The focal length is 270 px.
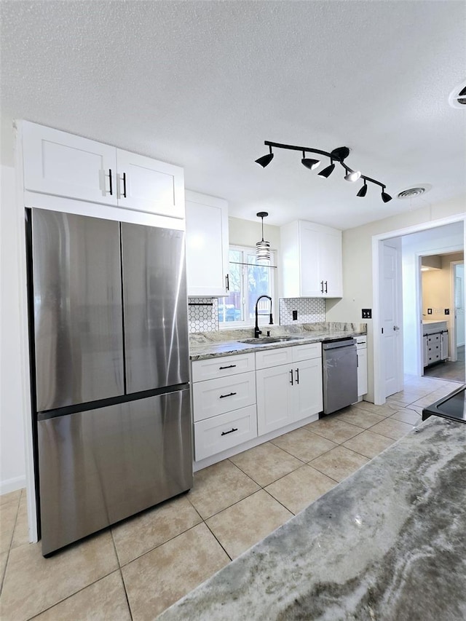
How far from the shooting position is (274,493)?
6.09ft

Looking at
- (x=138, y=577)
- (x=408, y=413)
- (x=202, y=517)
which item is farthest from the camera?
(x=408, y=413)

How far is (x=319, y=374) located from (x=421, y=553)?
8.61 feet

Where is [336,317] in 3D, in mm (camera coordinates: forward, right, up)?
(3930, 1526, -97)

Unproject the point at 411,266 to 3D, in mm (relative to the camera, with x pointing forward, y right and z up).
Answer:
(4902, 3302, 821)

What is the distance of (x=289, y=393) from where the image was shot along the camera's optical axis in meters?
2.71

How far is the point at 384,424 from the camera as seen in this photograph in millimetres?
2859

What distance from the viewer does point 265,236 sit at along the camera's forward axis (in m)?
3.50

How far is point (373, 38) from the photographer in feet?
3.64

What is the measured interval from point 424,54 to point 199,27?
1002 mm

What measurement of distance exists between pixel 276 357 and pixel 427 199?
2.33 metres

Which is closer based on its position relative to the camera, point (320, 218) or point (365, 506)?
point (365, 506)

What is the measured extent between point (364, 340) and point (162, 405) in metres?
2.80

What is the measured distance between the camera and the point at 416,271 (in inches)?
191

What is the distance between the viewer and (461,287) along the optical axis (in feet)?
19.6

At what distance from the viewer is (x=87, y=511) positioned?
1527mm

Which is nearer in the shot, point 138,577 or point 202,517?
point 138,577

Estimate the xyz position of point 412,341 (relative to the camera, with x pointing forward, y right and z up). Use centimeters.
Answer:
(482, 326, -56)

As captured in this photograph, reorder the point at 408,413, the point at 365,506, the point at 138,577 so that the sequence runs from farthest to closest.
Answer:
1. the point at 408,413
2. the point at 138,577
3. the point at 365,506

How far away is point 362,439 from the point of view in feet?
8.37

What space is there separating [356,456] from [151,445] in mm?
1703

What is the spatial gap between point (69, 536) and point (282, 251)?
11.0 feet

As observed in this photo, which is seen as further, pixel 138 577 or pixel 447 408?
pixel 138 577
